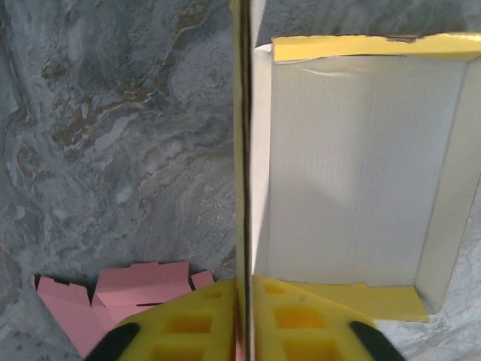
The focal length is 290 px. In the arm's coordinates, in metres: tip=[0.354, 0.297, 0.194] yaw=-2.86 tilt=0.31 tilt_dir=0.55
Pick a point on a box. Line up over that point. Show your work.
Box: pixel (353, 165)
Spot straight below the gripper: (305, 123)
Gap right in the image ≈ 0.041 m
Gap up in the image ≈ -0.034 m
Image right, in the arm's axes = (cos(yaw), sin(yaw)) = (cos(-2.86), sin(-2.86)) = (-0.961, -0.278)
Image up, in the arm's axes = (-sin(yaw), cos(yaw)) = (0.278, -0.961)
Move = gap right * image right + gap up * image up = 0.041 * (-0.961, -0.278) + (-0.034) * (0.278, -0.961) = (-0.049, 0.021) m
Target = tip + move = (0.354, 0.297) + (-0.049, 0.021) = (0.305, 0.318) m
Length of the move = sqrt((-0.049)^2 + 0.021^2) = 0.053 m
Lined up to begin with (within 0.02 m)? 0.053 >= 0.02, so no
